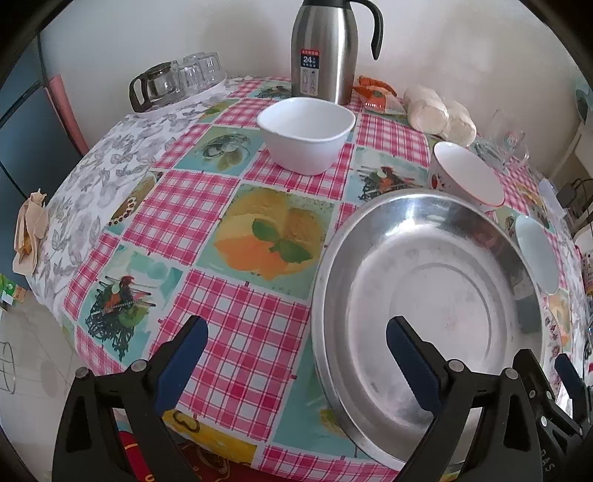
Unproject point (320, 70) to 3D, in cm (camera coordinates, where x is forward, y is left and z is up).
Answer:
(30.8, -4.6, 33.1)

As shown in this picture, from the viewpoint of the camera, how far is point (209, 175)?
27.3cm

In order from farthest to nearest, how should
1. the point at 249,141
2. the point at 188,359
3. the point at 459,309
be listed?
the point at 249,141 > the point at 459,309 > the point at 188,359

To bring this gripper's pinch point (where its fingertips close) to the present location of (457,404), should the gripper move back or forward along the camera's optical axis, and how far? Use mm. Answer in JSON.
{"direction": "back", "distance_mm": 86}

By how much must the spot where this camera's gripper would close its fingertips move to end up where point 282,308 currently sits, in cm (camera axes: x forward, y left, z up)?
(6.1, 1.1, -1.1)

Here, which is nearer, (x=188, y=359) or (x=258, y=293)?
(x=188, y=359)

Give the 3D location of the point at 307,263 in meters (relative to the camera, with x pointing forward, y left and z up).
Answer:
(0.213, -0.012, -0.008)

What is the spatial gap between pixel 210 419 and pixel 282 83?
0.628 meters

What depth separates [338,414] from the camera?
100mm

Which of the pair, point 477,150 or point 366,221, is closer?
point 366,221

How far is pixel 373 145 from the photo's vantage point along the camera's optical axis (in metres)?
0.306

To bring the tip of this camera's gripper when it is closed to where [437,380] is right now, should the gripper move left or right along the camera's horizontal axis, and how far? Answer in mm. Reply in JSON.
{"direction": "right", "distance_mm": 49}

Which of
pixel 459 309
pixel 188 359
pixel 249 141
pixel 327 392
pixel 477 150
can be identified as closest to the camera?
pixel 188 359

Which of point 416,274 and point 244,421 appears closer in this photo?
point 244,421

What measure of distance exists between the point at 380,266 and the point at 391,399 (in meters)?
0.104

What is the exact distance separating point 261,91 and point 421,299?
1.680 ft

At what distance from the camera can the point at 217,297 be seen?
0.196 metres

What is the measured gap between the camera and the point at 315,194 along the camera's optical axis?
256 mm

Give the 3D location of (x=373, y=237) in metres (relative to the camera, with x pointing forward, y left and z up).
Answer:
(0.180, -0.065, 0.014)

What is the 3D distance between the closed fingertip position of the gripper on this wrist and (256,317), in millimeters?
68

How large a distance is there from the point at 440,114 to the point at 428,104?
0.101 feet

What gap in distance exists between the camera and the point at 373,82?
1.225 ft

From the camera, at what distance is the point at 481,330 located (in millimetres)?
149

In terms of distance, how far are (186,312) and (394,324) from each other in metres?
0.173

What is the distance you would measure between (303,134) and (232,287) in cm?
23.8

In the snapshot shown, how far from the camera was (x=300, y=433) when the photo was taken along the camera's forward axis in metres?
0.138

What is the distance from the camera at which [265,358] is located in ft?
0.558
